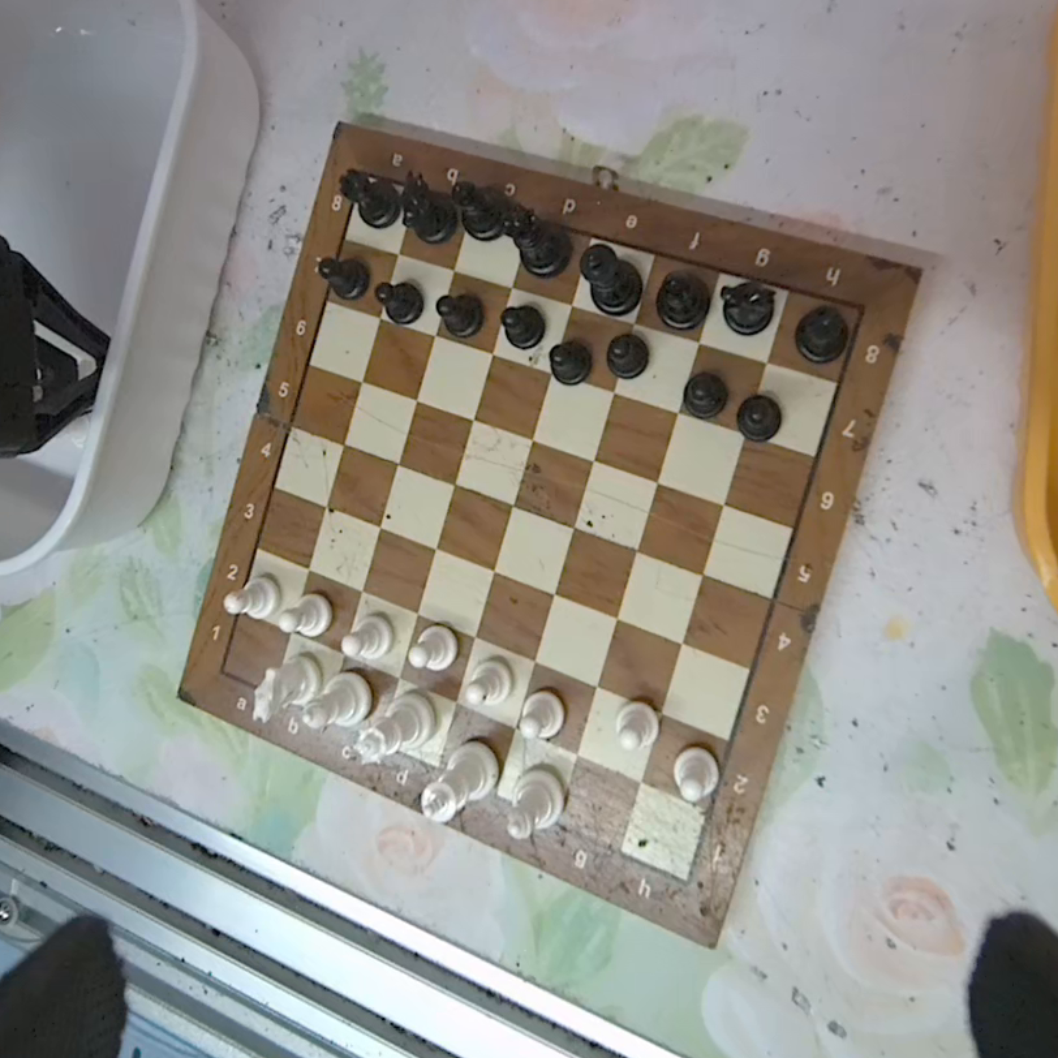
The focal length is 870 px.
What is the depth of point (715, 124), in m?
0.342
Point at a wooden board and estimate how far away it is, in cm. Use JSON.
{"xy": [619, 545], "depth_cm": 33.0}
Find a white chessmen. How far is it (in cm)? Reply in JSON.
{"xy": [472, 768], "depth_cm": 33.0}
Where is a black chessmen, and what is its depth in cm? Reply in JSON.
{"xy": [820, 328], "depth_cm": 29.4}
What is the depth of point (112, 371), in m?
0.330
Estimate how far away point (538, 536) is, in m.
0.338
